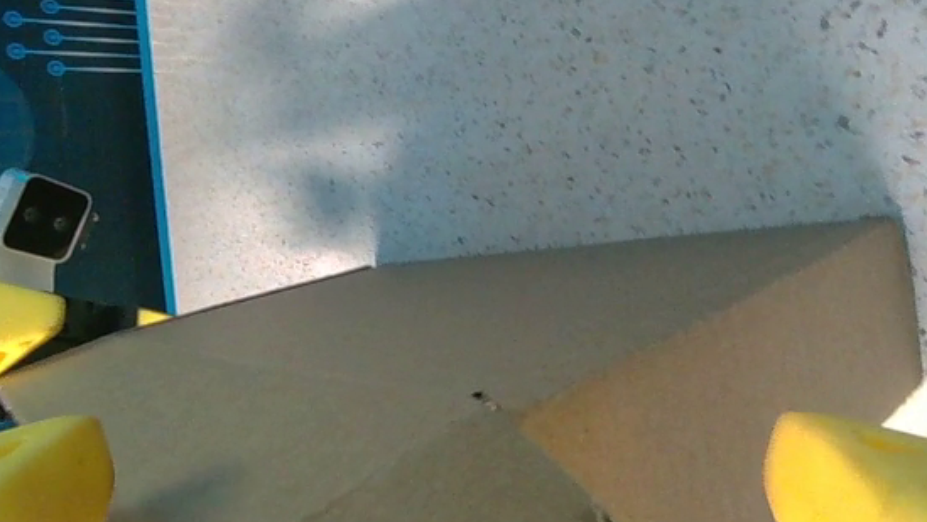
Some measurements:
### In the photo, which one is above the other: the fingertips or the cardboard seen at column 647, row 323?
The cardboard seen at column 647, row 323.

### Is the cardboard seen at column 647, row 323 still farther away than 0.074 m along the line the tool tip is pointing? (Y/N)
N.

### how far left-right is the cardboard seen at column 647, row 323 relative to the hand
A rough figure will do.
Right 0.04 m.

